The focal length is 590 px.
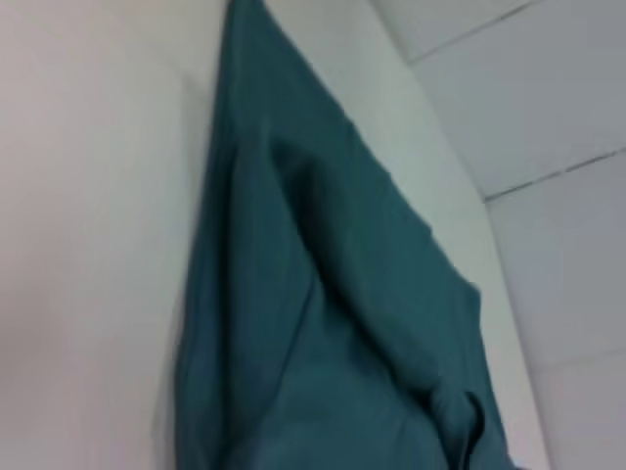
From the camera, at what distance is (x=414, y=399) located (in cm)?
42.4

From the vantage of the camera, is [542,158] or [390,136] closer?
[390,136]

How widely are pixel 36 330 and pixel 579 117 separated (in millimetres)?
1047

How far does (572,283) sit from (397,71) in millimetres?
466

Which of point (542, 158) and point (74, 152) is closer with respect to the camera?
point (74, 152)

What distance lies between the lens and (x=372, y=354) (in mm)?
401

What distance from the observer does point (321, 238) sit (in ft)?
1.183

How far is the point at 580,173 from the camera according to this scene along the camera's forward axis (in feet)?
3.685

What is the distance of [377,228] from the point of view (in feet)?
1.794

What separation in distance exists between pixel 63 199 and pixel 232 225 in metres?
0.095

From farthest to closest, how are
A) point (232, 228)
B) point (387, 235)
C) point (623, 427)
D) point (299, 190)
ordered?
point (623, 427) → point (387, 235) → point (299, 190) → point (232, 228)

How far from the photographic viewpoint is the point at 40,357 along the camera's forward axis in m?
0.197

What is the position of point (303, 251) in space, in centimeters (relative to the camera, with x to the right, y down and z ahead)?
(-0.2, 0.7, 34.7)

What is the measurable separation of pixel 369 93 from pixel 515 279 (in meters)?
0.540

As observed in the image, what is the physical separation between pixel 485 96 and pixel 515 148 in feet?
0.448

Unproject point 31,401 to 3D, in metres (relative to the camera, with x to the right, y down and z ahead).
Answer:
(-0.086, 0.051, 0.188)

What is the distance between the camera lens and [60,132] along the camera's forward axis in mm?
241

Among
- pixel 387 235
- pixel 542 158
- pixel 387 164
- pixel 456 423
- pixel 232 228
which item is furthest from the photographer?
pixel 542 158

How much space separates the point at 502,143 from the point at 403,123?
1.205 ft

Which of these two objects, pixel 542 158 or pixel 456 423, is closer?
pixel 456 423

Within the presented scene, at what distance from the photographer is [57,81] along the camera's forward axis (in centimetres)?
25.0

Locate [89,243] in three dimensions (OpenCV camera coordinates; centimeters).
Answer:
(-8.4, 0.2, 23.3)

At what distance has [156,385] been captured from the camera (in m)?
0.237
